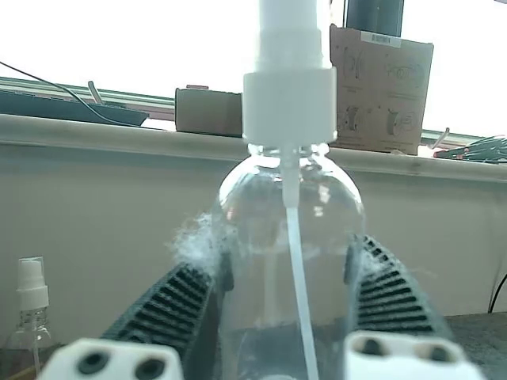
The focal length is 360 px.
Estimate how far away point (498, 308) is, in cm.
62.9
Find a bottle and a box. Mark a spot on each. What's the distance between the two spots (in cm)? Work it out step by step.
Bottle: at (30, 344), depth ≈ 27.3 cm
Box: at (203, 111), depth ≈ 42.8 cm
Gap across the image ≈ 23.9 cm
Depth gap = 42.8 − 27.3 = 15.5 cm
Total distance = √(gap across the image² + depth gap²) = √(23.9² + 15.5²) = 28.5 cm
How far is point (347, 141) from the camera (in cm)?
55.1
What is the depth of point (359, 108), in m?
0.56
